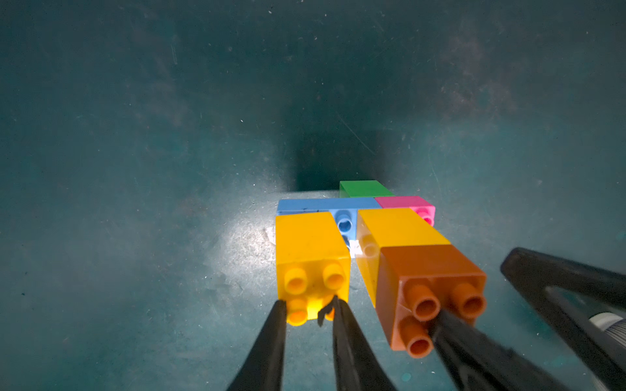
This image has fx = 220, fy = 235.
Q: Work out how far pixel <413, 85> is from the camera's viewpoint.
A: Pixel <413, 85> sits about 16.2 centimeters away.
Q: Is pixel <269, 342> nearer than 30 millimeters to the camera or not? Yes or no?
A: no
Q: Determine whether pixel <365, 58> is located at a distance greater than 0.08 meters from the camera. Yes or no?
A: yes
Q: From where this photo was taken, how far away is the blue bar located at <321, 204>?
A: I'd say 13.2 centimeters.
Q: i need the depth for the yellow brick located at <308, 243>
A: Around 10.0 centimeters.
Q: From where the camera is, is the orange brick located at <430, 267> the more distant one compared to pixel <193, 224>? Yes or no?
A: no
